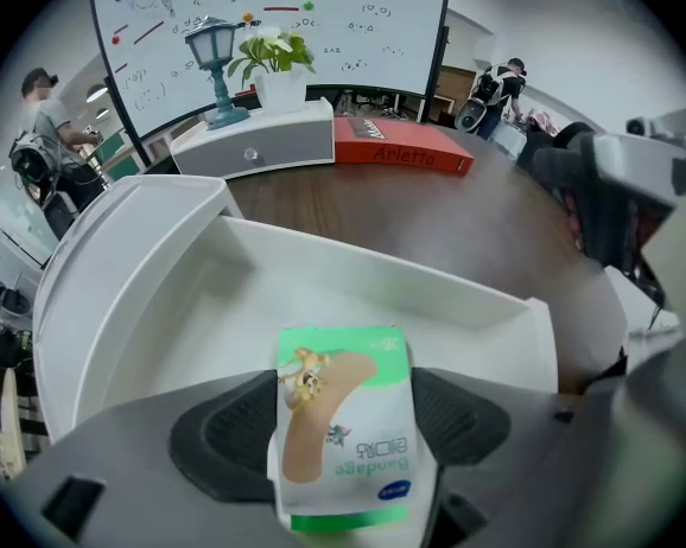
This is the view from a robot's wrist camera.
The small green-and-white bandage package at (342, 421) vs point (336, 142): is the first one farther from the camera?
No

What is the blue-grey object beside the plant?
It is a small decorative lantern-style lamp.

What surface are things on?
A brown wooden tabletop

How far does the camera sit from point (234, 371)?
3.7 in

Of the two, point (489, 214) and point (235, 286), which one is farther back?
Point (489, 214)

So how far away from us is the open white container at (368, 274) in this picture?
3.8 in

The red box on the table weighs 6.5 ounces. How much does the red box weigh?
The red box weighs 6.5 ounces.

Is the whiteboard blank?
No, the whiteboard has writing on it.

